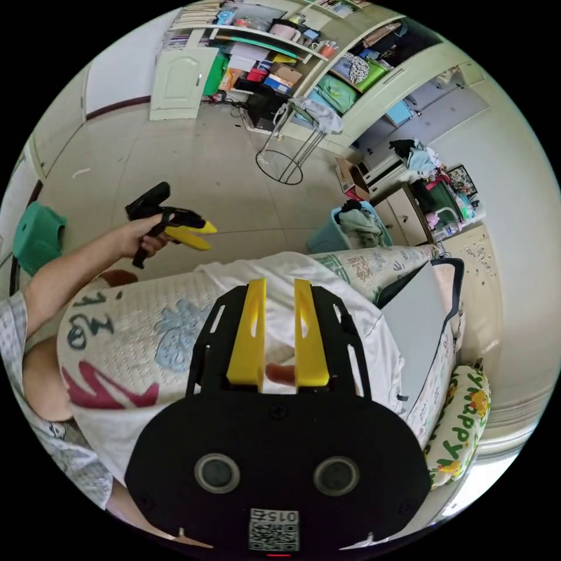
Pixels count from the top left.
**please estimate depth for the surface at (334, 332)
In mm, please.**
Maybe 77 mm.

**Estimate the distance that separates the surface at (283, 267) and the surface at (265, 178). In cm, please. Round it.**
roughly 102 cm

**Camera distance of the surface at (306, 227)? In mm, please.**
About 1067 mm from the camera.

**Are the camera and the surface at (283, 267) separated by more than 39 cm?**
no

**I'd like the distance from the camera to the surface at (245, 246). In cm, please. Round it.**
Maybe 83 cm.

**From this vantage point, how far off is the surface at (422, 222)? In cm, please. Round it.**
106 cm, roughly.

